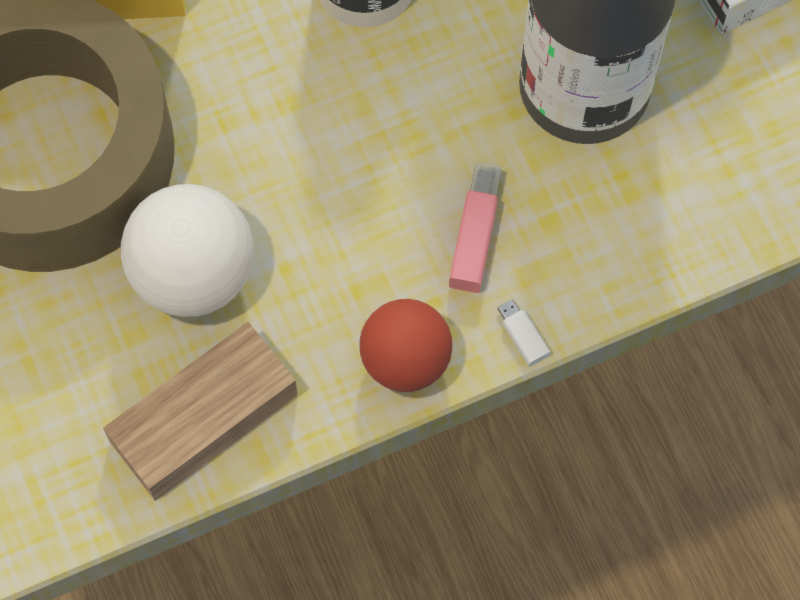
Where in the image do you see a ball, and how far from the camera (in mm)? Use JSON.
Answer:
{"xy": [187, 250], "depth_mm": 906}

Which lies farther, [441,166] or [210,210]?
[441,166]

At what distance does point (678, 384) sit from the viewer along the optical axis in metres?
1.595

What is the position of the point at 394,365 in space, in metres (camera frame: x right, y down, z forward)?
(-0.002, 0.027, 0.911)

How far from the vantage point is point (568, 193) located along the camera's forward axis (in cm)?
97.3

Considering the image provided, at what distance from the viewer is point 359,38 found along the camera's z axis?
0.998 m

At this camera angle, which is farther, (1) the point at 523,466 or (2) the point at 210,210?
(1) the point at 523,466

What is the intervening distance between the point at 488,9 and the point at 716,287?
0.167 meters

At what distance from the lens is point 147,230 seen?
91.1cm

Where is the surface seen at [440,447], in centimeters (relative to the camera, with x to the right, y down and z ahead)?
(2.9, 10.7, 158.0)

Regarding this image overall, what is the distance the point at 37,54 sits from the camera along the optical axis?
971 mm

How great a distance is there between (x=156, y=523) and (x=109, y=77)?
0.196 meters

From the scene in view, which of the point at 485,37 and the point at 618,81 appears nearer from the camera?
the point at 618,81

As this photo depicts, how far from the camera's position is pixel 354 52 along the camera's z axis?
995 mm

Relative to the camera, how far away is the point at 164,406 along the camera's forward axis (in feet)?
3.012

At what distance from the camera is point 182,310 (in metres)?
0.921

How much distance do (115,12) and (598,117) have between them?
0.742 feet

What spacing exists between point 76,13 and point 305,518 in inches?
26.76
